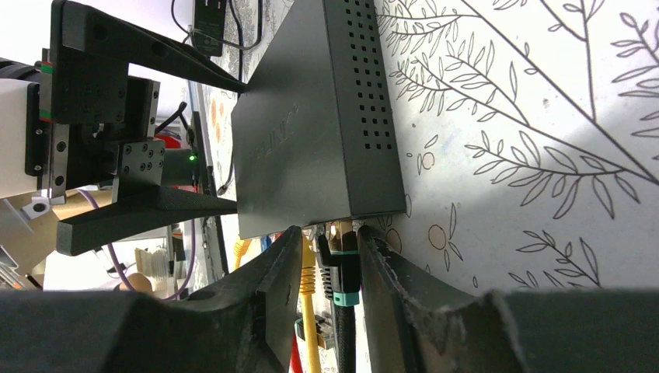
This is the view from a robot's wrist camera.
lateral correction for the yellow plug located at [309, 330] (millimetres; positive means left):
+11
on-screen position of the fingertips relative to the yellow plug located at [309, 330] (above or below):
above
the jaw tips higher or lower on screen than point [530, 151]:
lower
